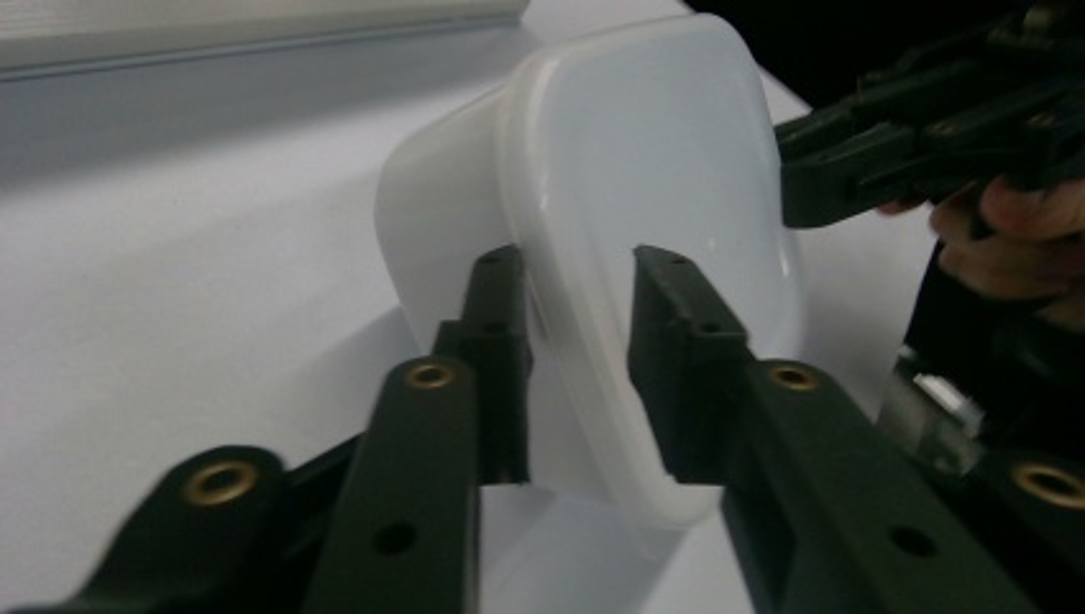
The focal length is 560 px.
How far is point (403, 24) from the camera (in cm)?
27.4
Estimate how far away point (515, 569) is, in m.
0.154
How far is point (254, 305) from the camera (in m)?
0.166
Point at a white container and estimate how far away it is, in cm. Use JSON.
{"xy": [607, 159], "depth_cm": 12.9}
